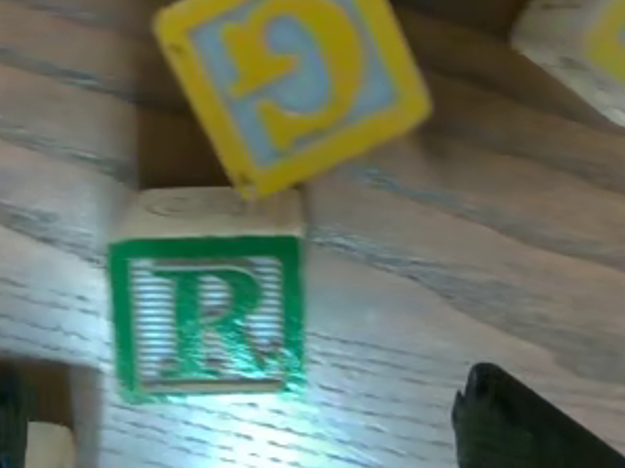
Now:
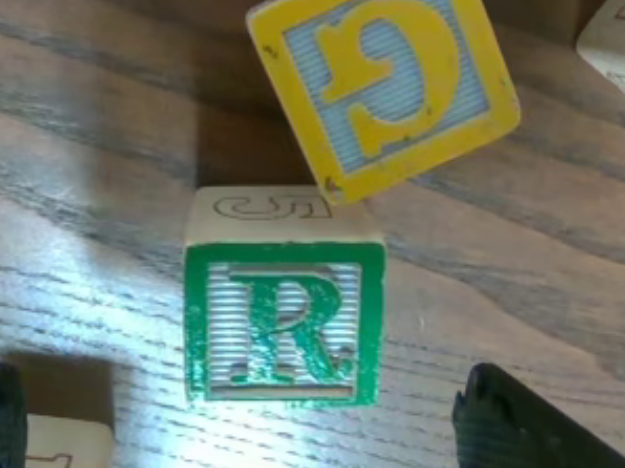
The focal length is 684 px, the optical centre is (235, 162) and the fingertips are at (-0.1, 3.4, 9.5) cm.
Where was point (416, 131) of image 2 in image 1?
[325, 123]
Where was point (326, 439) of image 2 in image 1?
[283, 440]
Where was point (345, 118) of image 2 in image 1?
[254, 113]
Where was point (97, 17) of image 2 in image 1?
[37, 28]
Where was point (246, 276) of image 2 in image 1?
[168, 271]
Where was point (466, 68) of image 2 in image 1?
[371, 60]
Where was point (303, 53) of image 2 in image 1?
[210, 50]
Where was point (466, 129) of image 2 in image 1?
[375, 120]
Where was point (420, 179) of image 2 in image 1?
[357, 176]
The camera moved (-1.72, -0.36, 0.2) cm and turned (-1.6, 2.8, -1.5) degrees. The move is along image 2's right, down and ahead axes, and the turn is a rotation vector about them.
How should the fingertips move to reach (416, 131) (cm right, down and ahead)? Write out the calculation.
In image 1: (325, 123)
Lens distortion: small
Without the rotation = (325, 123) rotated by (1.6, -2.8, 1.5) degrees = (293, 106)
Parallax in x = 293 - 416 = -123 px
Pixels from centre = 293 - 235 = 58 px
Depth = (focal length * move right - pixels from centre * move ahead) / parallax = (684 * (-1.72) - 58 * 0.2) / (-123) = (-1176.48 - 11.6) / (-123) = -1188.08 / (-123) = 9.7 cm
Right of the camera = (x - centre x) * depth / focal length = (416 - 235) * 9.7 / 684 = 2.6 cm
Down from the camera = (y - centre y) * depth / focal length = (131 - 162) * 9.7 / 684 = -0.4 cm
Offset = (right, down, depth) - fingertips = (2.6, -0.4, 9.7) - (-0.1, 3.4, 9.5) = (2.7, -3.8, 0.2) cm
Is that point where the fingertips would close? no
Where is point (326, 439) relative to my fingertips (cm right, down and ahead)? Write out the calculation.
In image 1: (283, 440)
Lens distortion: small
Without the rotation = (283, 440) rotated by (1.6, -2.8, 1.5) degrees = (242, 418)
Parallax in x = 242 - 326 = -84 px
Pixels from centre = 242 - 235 = 7 px
Depth = (focal length * move right - pixels from centre * move ahead) / parallax = (684 * (-1.72) - 7 * 0.2) / (-84) = (-1176.48 - 1.4) / (-84) = -1177.88 / (-84) = 14.0 cm
Right of the camera = (x - centre x) * depth / focal length = (326 - 235) * 14.0 / 684 = 1.9 cm
Down from the camera = (y - centre y) * depth / focal length = (439 - 162) * 14.0 / 684 = 5.7 cm
Offset = (right, down, depth) - fingertips = (1.9, 5.7, 14.0) - (-0.1, 3.4, 9.5) = (2.0, 2.3, 4.5) cm
Is that point where the fingertips would close? no
